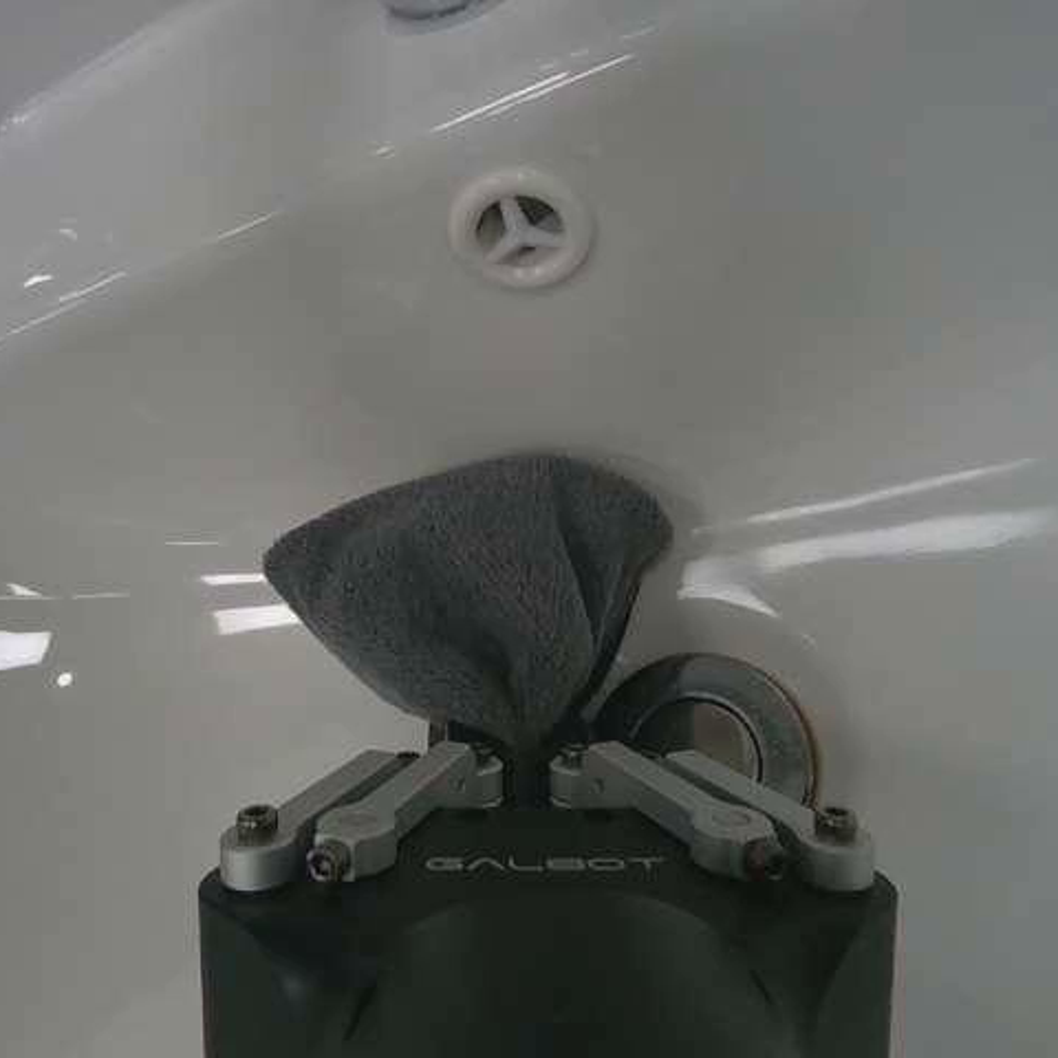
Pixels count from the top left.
Width of the drain @ (519,225) please. Tell me briefly.
Around 3 cm, I'd say.
How far does the drain @ (519,225) lie from the point of view of this shot? Tell me briefly.
Estimated at 18 cm.
